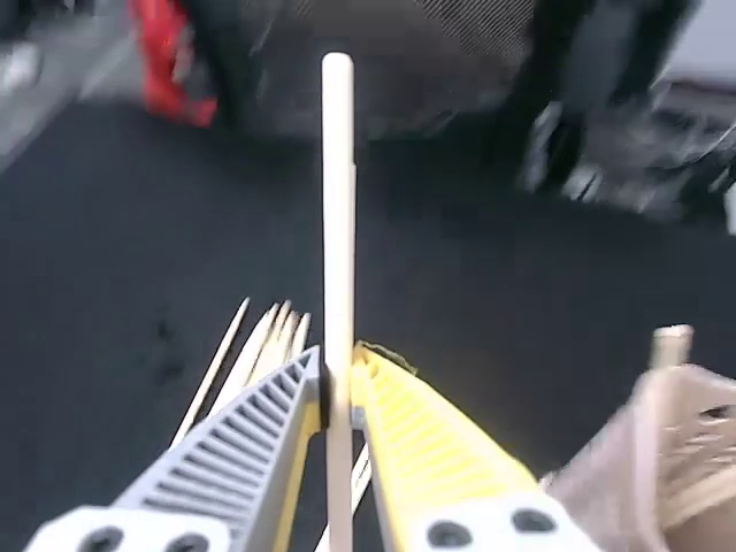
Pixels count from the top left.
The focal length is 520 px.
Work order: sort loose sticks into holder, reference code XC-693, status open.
[request] Which is farther away in this picture, point (398, 290) or point (92, 476)?
[reply] point (398, 290)
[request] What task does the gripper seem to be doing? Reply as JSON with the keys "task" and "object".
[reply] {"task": "picking up sticks, probably to put them in the container", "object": "thin pale stick"}
[request] What's the distance from my viewpoint to point (396, 438)? Roughly is fine.
[reply] 0.10 m
[request] Does the single chopstick at (337, 174) appear closer to the camera than point (495, 254) in this picture? Yes or no?
[reply] yes
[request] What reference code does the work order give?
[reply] The work order gives the reference code XC-693.
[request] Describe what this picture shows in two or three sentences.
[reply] A gripper with one grey finger and one yellow finger holds a thin, pale stick upright over a dark surface. More pale sticks lie on the surface to the left, and a pale pinkish container with sticks in it stands at the lower right. The background is blurry, with something red at the upper left.
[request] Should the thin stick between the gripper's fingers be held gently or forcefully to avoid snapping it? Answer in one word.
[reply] Gently
